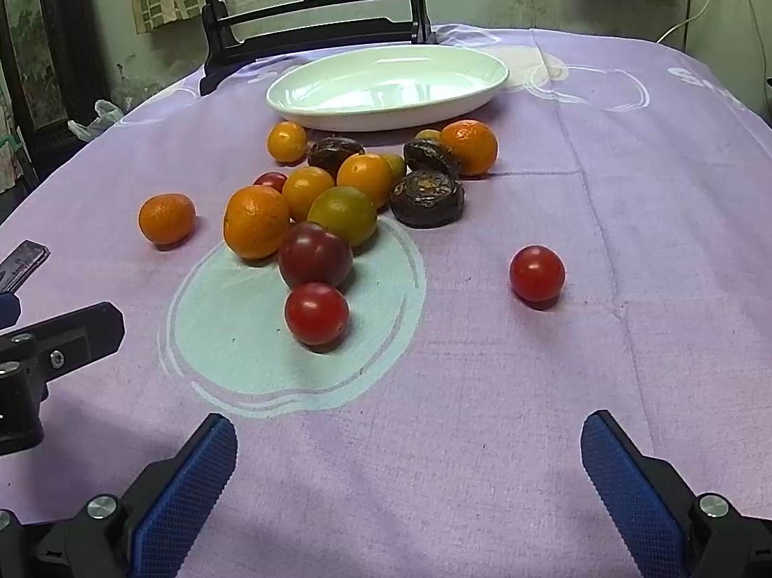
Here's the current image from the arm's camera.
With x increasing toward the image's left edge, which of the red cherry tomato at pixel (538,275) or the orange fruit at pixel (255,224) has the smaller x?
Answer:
The red cherry tomato.
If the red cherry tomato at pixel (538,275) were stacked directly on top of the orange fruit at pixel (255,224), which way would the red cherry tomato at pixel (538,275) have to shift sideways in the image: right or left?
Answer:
Left.
